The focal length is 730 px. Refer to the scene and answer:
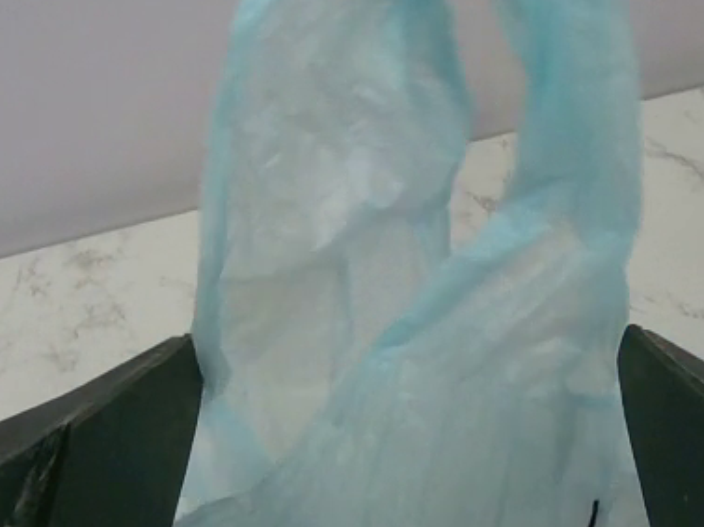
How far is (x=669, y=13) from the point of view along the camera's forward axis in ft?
2.076

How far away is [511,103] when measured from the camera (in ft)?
2.177

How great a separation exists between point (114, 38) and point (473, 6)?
0.281 m

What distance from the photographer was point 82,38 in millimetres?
550

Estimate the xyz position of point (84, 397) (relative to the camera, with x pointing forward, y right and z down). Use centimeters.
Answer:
(11.2, -3.9, 2.0)

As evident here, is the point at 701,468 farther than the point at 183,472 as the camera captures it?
No

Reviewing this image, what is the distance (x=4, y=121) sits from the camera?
0.583 m

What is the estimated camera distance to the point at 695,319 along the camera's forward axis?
498 mm

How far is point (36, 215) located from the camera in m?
0.649

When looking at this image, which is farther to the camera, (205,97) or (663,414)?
(205,97)

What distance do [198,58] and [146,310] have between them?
200 mm

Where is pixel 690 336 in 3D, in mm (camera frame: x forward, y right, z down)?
(490, 236, 51)

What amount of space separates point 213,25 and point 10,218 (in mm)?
249

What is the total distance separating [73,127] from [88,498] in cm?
54.9

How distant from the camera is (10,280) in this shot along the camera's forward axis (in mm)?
631

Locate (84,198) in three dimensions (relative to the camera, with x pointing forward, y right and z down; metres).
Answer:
(0.648, -0.228, -0.056)

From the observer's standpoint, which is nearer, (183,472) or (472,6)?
(183,472)

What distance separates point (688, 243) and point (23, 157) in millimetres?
532

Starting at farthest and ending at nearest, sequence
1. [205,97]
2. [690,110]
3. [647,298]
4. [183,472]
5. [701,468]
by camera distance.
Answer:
[690,110] → [205,97] → [647,298] → [183,472] → [701,468]

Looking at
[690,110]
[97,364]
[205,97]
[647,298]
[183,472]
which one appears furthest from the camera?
[690,110]

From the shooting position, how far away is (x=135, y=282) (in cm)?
60.7

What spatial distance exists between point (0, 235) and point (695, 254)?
578 millimetres

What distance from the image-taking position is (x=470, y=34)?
0.608 m
